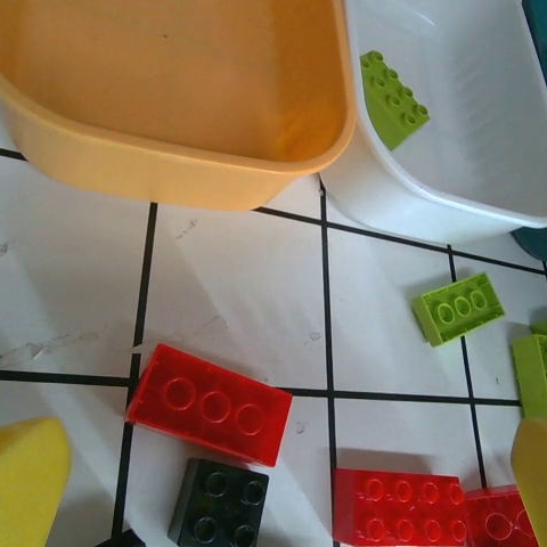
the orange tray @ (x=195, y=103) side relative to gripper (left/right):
left
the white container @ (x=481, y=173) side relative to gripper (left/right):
right
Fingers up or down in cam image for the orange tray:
up
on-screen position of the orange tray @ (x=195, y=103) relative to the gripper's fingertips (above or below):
above
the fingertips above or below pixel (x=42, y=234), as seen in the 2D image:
below
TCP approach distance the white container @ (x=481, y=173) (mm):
268
